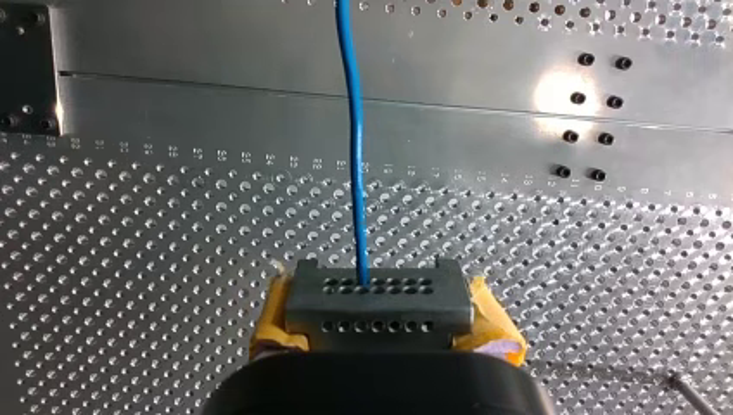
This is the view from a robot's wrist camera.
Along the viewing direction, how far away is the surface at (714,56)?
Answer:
Looks like 41.3 cm.
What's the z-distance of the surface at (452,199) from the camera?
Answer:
It's roughly 44.9 cm from the lens.
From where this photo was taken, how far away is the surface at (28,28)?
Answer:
It's about 40.0 cm away.
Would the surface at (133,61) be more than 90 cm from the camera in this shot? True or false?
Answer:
false
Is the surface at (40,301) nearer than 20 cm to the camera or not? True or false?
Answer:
false
